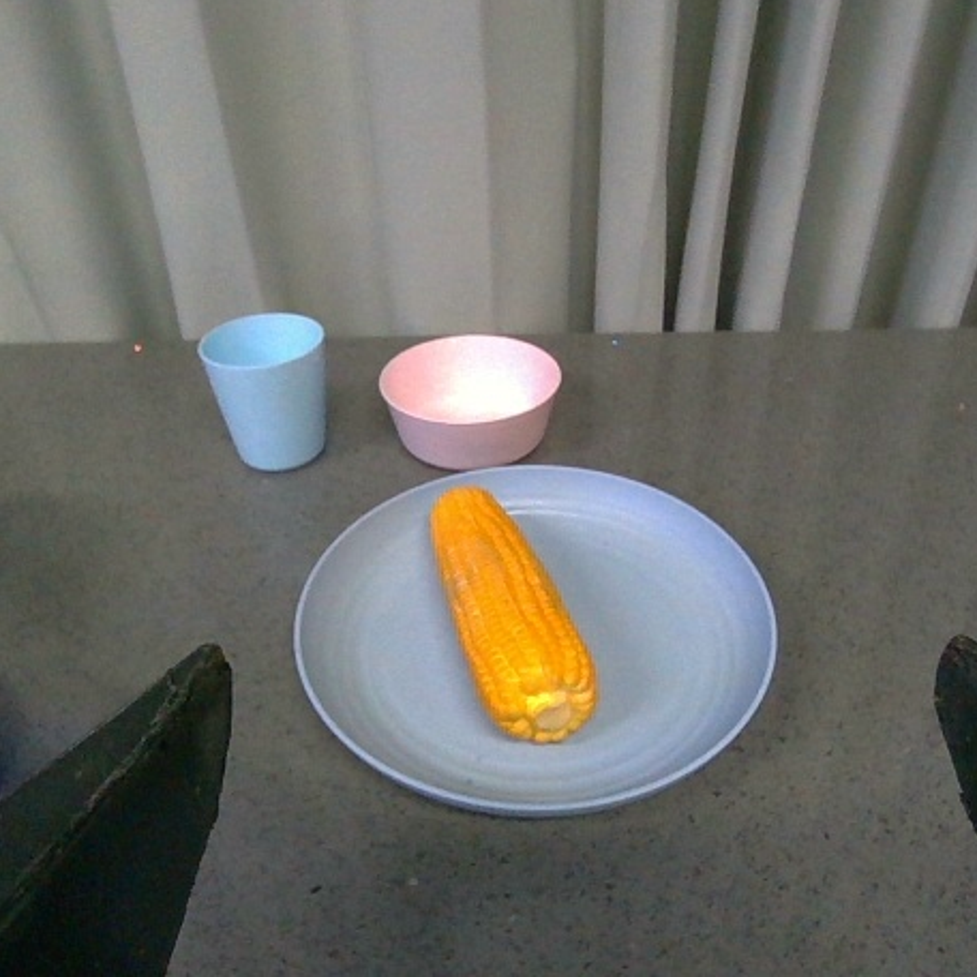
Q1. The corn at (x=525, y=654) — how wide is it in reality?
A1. Something like 48 mm.

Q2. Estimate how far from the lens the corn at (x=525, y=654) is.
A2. 352 mm, roughly.

